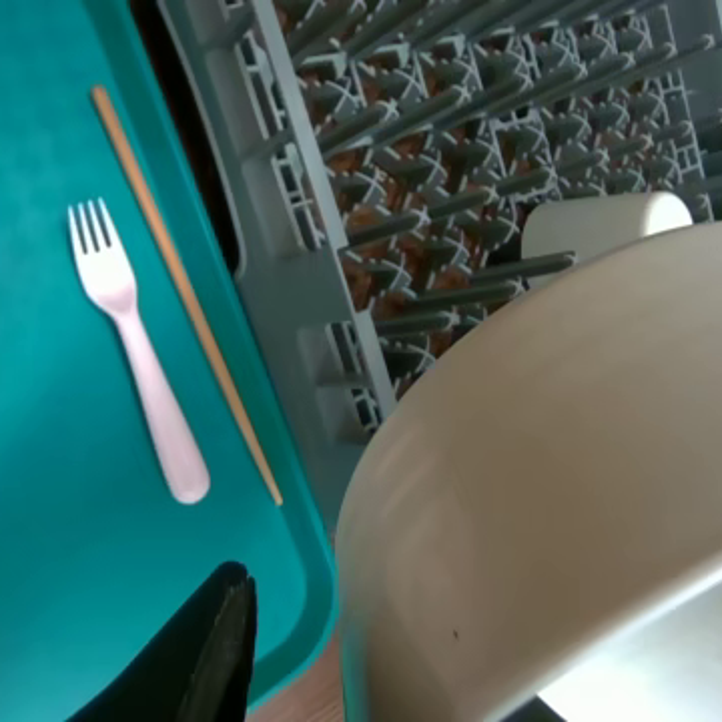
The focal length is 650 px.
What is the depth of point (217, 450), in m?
0.356
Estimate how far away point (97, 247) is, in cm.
31.9
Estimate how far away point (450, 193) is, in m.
0.431
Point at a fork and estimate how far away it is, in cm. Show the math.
Pixel: (103, 261)
Edges: (79, 203), (191, 502)
Size in the image = √((191 - 79)² + (502 - 203)²) = 319 px
Actual size ≈ 16.0 cm
Distance from the camera = focal length · actual size / size in the image = 650 · 16.0 / 319 = 32.6 cm
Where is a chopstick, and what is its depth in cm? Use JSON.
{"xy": [103, 101], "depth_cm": 32.3}
